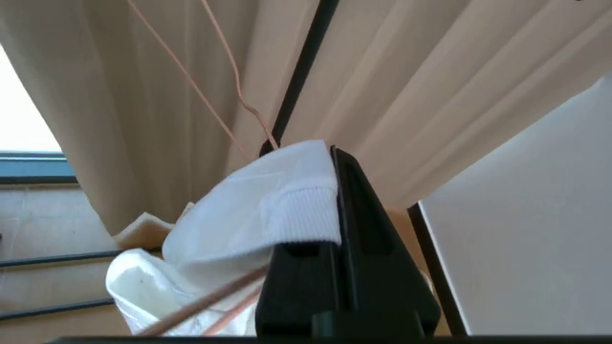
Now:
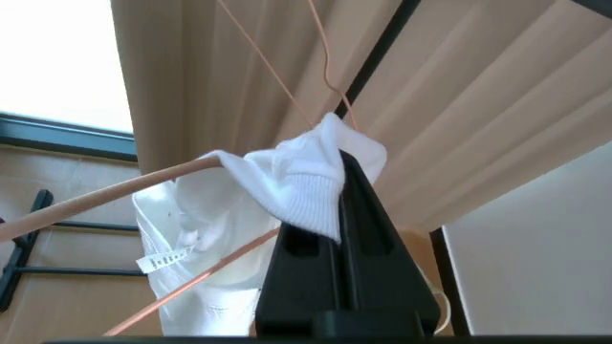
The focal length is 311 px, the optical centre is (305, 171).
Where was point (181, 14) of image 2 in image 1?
[75, 30]
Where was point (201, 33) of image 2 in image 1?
[106, 49]
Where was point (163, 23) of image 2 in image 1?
[55, 42]
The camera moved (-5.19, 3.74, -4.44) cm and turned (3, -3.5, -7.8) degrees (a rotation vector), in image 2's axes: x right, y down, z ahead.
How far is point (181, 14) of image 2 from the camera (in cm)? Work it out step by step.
Same point in image 1: (75, 30)
Lens distortion: too large to triangulate
Depth ≈ 42.5 cm
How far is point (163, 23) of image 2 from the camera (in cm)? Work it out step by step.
Same point in image 1: (55, 42)
Lens distortion: too large to triangulate
Depth ≈ 42.8 cm
